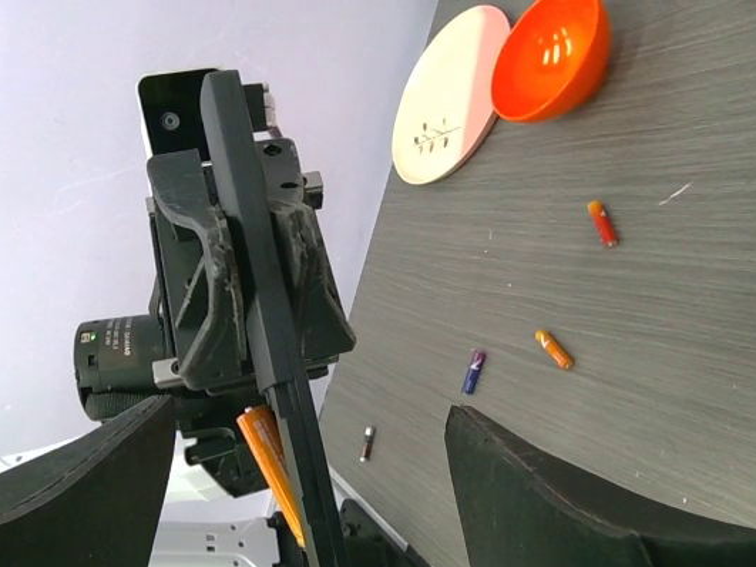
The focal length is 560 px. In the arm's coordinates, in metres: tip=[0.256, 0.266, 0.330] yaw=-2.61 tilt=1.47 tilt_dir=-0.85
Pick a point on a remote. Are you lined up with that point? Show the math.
Remote: pixel (268, 328)
Going straight down, the gripper lands at: (309, 408)
Offset right in the image ≈ 0.005 m (as if seen from straight overhead; perspective puts the point's pixel left of the landing spot)
Offset up in the image ≈ 0.019 m
Image right, in the arm's axes = (cos(yaw), sin(yaw)) = (cos(-2.61), sin(-2.61)) = (-0.862, -0.507)
Image up, in the arm's axes = (-sin(yaw), cos(yaw)) = (0.507, -0.862)
Move = offset right · image right + offset up · image up = 0.005 · (-0.862, -0.507) + 0.019 · (0.507, -0.862) = (0.005, -0.019) m
Target = tip + move = (0.256, 0.266) + (0.005, -0.019) = (0.261, 0.247) m
Length of the move = √(0.005² + (-0.019)²) = 0.01965 m
Lined up (within 0.02 m)? 0.01965 < 0.02, so yes
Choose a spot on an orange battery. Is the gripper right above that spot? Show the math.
Orange battery: pixel (268, 462)
Going straight down, the gripper lands at: (309, 408)
Offset right in the image ≈ -0.022 m
Offset up in the image ≈ -0.009 m
Image right, in the arm's axes = (cos(yaw), sin(yaw)) = (cos(-2.61), sin(-2.61)) = (-0.862, -0.507)
Image up, in the arm's axes = (-sin(yaw), cos(yaw)) = (0.507, -0.862)
Move = offset right · image right + offset up · image up = -0.022 · (-0.862, -0.507) + (-0.009) · (0.507, -0.862) = (0.014, 0.019) m
Target = tip + move = (0.256, 0.266) + (0.014, 0.019) = (0.270, 0.285) m
Length of the move = √(0.014² + 0.019²) = 0.024 m
Lined up (within 0.02 m)? 0.024 ≥ 0.02, so no
